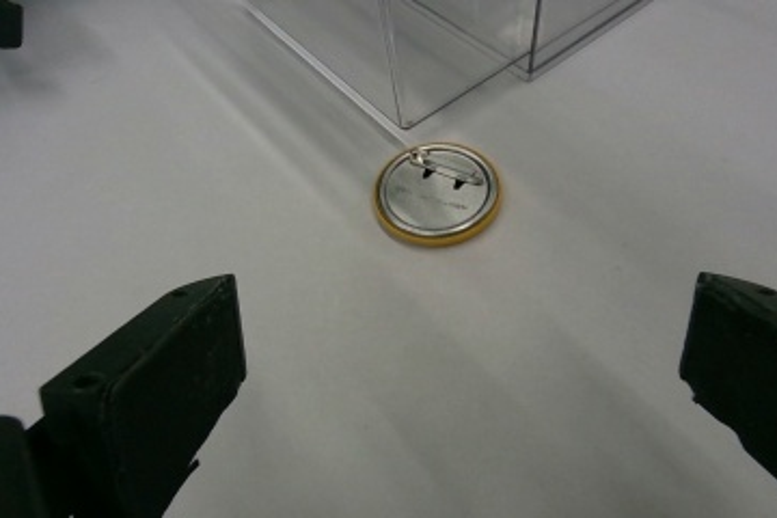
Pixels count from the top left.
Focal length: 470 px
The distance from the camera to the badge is 163 mm.
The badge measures 43 mm across.
